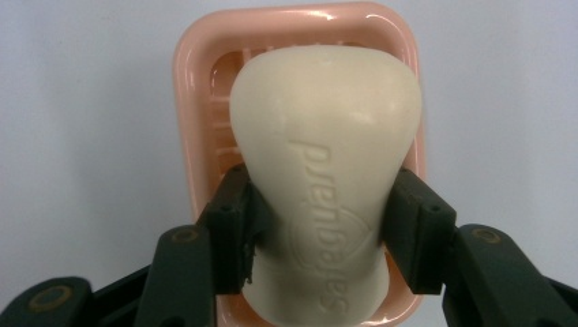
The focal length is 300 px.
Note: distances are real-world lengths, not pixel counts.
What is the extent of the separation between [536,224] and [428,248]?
0.431ft

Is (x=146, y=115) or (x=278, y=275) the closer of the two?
(x=278, y=275)

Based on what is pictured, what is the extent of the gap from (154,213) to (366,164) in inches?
3.91

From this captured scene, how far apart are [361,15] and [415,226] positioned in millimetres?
80

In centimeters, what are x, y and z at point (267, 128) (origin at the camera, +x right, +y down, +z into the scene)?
(-0.5, -0.8, 7.3)

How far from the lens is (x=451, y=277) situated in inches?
2.73

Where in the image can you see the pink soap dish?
(299, 21)

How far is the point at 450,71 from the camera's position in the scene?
0.453ft

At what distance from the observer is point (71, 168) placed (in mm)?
124

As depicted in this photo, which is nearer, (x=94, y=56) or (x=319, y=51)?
(x=319, y=51)

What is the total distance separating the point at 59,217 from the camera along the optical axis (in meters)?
0.13

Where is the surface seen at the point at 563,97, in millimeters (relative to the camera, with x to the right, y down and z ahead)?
(138, -33, 148)

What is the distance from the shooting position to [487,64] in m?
0.14

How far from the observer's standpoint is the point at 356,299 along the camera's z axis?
8.6 centimetres

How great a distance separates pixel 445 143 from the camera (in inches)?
5.65

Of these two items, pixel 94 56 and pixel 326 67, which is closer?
pixel 326 67

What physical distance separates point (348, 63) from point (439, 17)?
9.0 cm

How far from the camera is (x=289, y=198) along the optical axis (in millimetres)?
77
